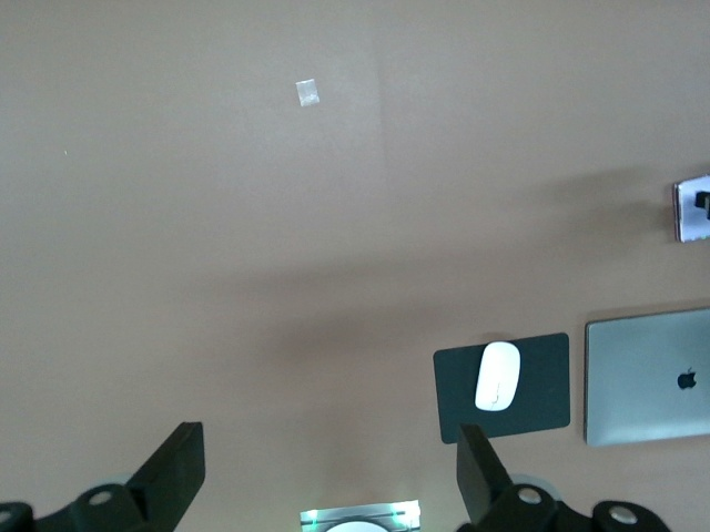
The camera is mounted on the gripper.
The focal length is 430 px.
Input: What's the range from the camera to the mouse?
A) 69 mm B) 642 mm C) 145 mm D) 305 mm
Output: B
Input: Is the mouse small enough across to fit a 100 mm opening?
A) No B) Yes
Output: B
